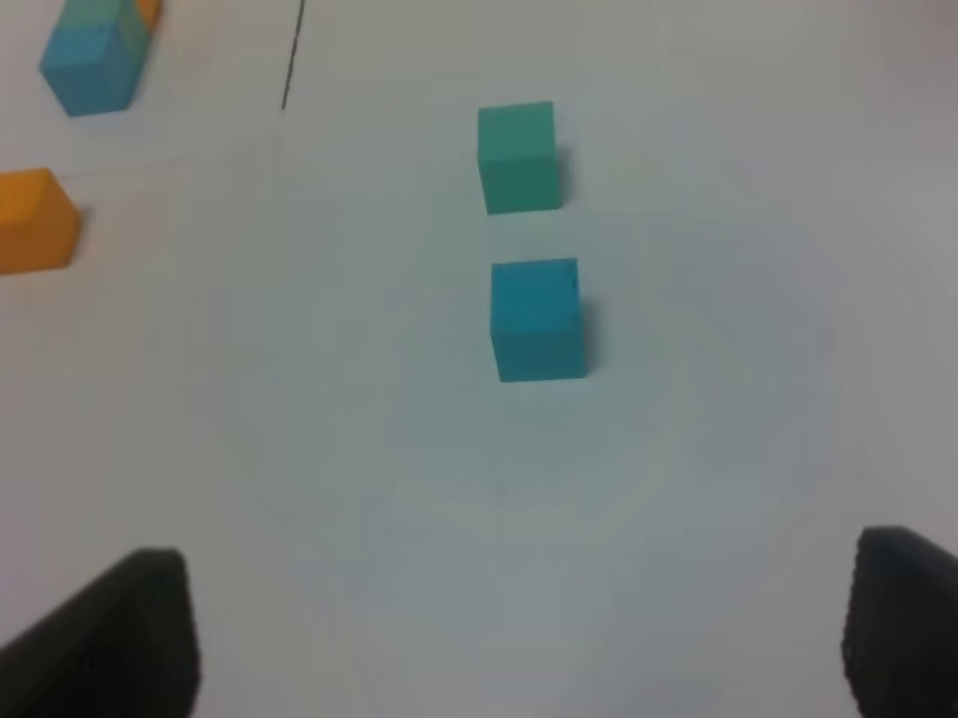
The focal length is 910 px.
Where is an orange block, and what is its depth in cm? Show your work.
Location: (38, 213)
Edges: (40, 169), (40, 269)
Size in pixels = 269 - 169 = 100 px
True size ≈ 4.9 cm
Depth = focal length × true size / size in pixels = 910 × 4.9 / 100 = 44.6 cm
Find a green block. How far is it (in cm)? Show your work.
Location: (517, 133)
Edges: (513, 106), (523, 209)
Size in pixels = √((523 - 513)² + (209 - 106)²) = 103 px
True size ≈ 5.1 cm
Depth = focal length × true size / size in pixels = 910 × 5.1 / 103 = 45.1 cm
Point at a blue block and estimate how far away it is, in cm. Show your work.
Location: (536, 328)
Edges: (533, 262), (540, 379)
Size in pixels = √((540 - 533)² + (379 - 262)²) = 117 px
True size ≈ 5.1 cm
Depth = focal length × true size / size in pixels = 910 × 5.1 / 117 = 39.7 cm
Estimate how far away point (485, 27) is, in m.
0.563
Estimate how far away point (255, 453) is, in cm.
38.9
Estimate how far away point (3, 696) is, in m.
0.083
